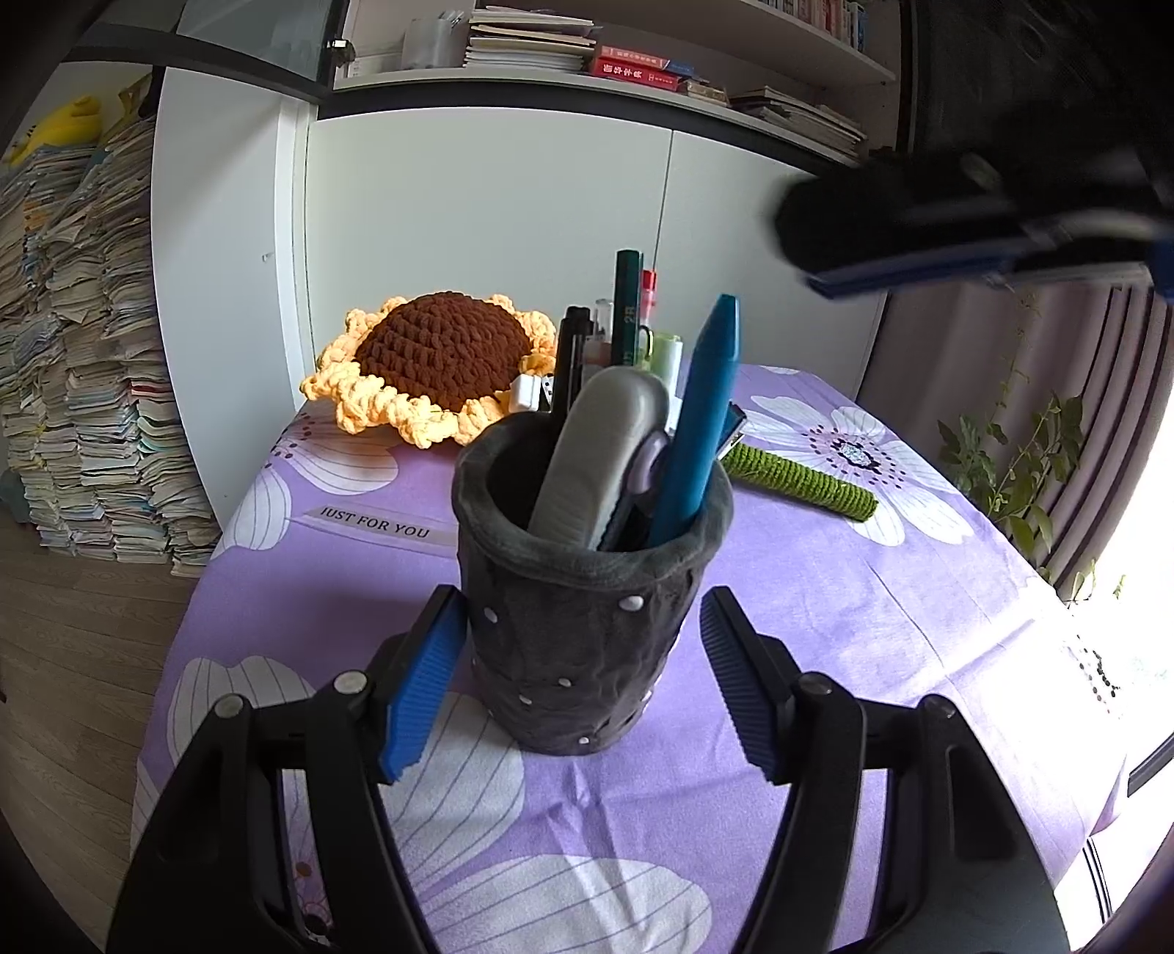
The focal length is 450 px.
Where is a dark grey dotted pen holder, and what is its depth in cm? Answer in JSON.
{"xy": [577, 630], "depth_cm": 9.6}
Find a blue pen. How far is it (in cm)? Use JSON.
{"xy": [715, 356], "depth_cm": 8.5}
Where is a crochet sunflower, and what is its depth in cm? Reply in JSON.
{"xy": [430, 365], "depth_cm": 26.8}
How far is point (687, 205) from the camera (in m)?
0.583
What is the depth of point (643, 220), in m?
0.587
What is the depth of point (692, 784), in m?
0.131
